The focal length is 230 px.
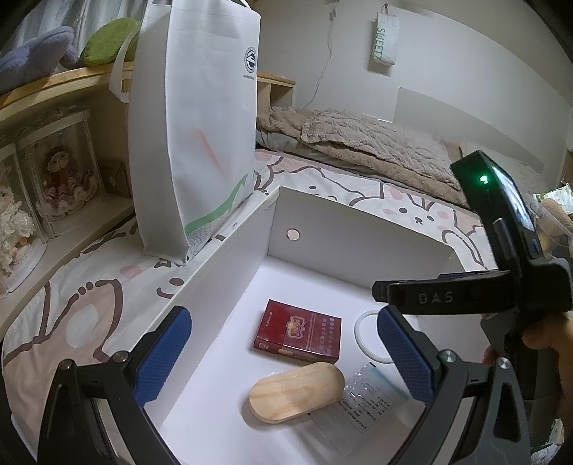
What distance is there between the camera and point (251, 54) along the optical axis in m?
0.259

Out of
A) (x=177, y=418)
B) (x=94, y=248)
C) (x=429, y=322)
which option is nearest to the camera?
(x=177, y=418)

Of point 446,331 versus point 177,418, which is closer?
point 177,418

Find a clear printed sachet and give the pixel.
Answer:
(370, 401)

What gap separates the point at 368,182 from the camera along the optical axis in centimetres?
66.4

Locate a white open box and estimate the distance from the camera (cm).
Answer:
(359,245), 29.6 cm

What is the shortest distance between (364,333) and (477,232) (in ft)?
1.907

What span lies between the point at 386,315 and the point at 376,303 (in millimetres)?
228

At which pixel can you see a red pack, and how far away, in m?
(298, 331), 0.221 m

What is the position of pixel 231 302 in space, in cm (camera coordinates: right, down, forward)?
(-6.1, 7.7, 24.0)

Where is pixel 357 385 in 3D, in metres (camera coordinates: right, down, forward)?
(0.075, 0.157, 0.190)

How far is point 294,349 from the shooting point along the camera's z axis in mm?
204

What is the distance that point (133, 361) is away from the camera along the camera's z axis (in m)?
0.059

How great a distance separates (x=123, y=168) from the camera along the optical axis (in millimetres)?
353

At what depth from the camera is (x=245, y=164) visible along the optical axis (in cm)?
37.8

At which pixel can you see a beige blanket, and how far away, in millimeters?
(377, 145), 745 millimeters

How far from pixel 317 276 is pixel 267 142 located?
64.9 centimetres

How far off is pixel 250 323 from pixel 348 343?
119 mm

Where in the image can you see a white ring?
[366, 340]

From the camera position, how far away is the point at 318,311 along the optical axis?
0.910 ft

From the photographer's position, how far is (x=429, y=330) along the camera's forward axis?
23.9cm

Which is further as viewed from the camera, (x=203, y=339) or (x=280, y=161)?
(x=280, y=161)

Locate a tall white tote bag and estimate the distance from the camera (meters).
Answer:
(195, 123), 0.239 meters
